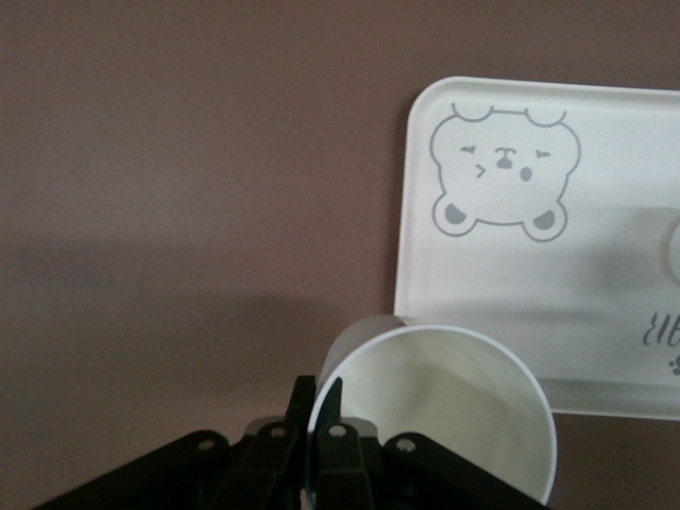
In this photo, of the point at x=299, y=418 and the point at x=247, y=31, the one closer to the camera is the point at x=299, y=418.
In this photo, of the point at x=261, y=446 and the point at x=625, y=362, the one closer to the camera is the point at x=261, y=446.
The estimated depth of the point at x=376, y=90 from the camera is 28 cm.
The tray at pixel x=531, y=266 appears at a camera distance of 28 cm.
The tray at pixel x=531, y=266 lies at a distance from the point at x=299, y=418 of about 21 cm.
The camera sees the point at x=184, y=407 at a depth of 29 cm.
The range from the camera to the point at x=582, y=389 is 29 cm.
